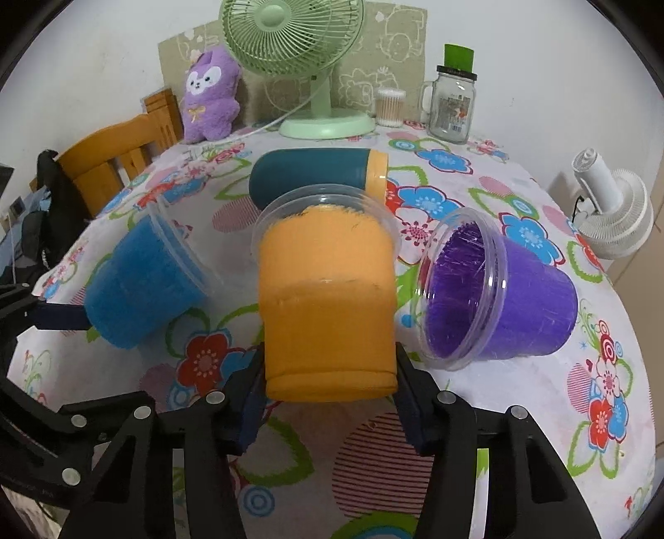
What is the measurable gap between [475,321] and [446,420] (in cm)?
3.7

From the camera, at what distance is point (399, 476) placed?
90mm

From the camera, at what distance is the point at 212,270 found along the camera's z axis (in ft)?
0.58

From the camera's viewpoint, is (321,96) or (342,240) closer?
(342,240)

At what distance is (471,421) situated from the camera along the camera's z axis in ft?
0.20

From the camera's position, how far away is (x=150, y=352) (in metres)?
0.13

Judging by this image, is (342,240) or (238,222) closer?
(342,240)

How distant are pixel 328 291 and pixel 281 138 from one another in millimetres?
387

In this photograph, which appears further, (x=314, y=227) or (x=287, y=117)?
(x=287, y=117)

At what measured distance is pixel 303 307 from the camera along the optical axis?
0.09m

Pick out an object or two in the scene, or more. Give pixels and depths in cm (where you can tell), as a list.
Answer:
- purple cup [498,290]: 7.5 cm
- green fan [324,120]: 36.7 cm
- orange cup [328,307]: 8.7 cm
- wooden chair [112,162]
- white fan [614,212]

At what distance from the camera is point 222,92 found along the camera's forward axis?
0.36 meters

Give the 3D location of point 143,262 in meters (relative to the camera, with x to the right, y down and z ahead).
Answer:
(-0.096, -0.011, 0.107)

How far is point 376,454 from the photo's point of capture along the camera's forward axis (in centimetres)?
9.8

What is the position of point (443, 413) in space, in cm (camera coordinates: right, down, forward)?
(3.6, 4.2, 6.9)

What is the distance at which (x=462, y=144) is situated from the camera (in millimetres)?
364

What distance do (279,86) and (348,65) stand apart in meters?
0.15

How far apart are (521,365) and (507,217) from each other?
0.557 ft
